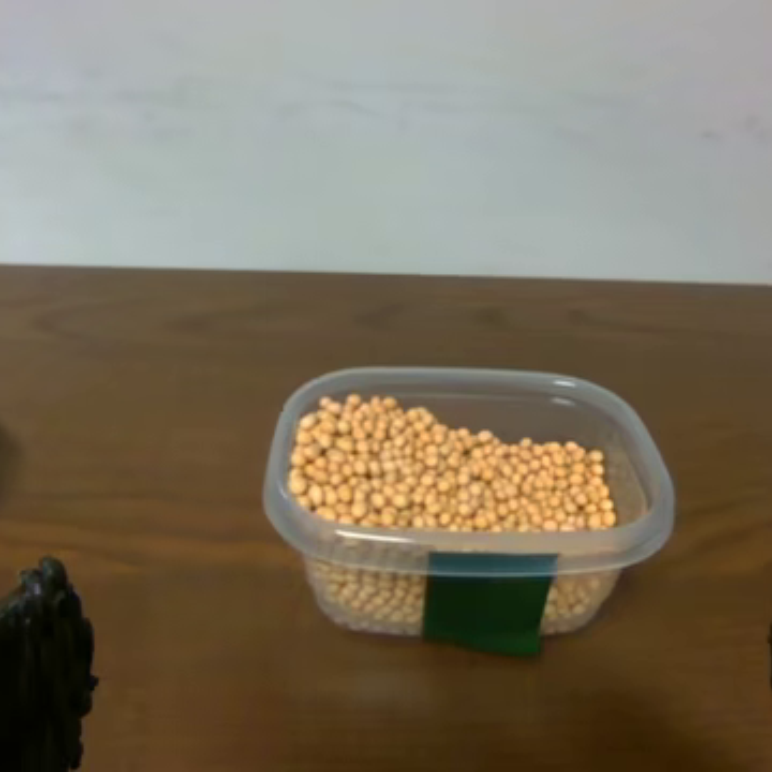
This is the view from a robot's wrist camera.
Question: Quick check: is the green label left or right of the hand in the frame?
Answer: right

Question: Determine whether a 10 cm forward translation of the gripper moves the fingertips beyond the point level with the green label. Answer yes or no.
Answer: No.

